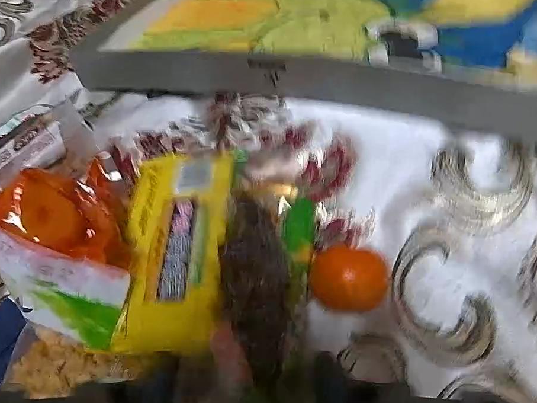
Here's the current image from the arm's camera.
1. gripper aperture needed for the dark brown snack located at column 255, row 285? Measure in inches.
1.1 in
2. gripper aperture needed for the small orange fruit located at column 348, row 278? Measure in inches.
1.3 in
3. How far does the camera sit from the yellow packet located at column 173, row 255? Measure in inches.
7.1 in
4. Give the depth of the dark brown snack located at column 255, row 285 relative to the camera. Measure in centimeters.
16.8 cm
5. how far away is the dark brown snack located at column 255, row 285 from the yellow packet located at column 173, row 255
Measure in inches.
1.4 in
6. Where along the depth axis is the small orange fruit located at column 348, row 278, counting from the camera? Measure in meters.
0.173 m
